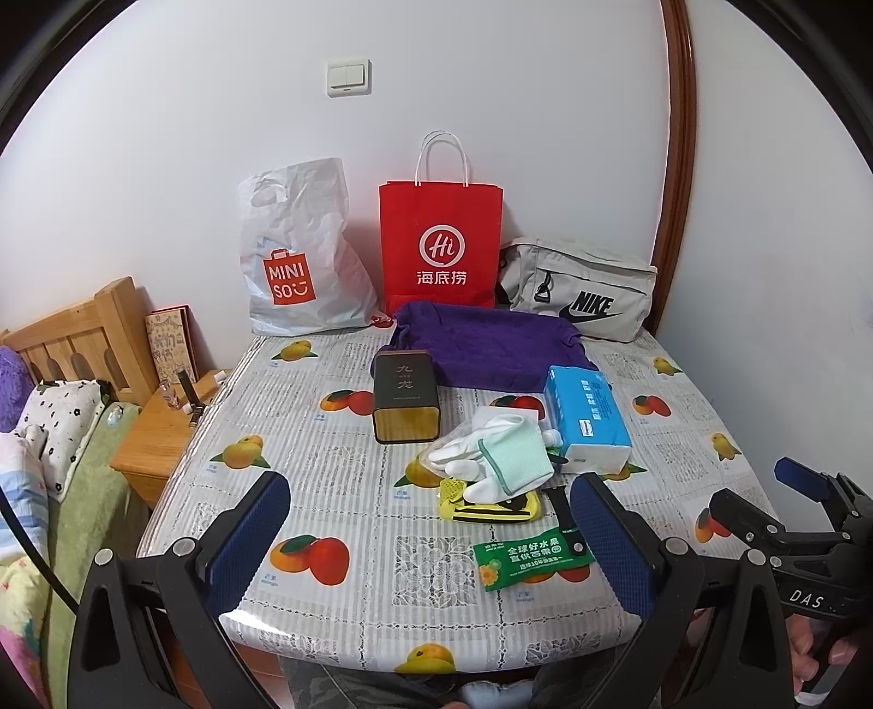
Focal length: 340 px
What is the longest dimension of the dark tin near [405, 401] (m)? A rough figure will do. It's 0.13 m long.
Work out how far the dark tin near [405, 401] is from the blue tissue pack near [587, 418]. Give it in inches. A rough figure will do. 9 in or so.
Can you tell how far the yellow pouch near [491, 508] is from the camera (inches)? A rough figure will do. Somewhere near 12 in.
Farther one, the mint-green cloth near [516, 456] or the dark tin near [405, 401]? My answer is the dark tin.
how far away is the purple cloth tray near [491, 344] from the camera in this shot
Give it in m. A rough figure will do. Maybe 0.61 m.
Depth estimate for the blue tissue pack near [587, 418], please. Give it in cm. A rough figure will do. About 38 cm from the camera.
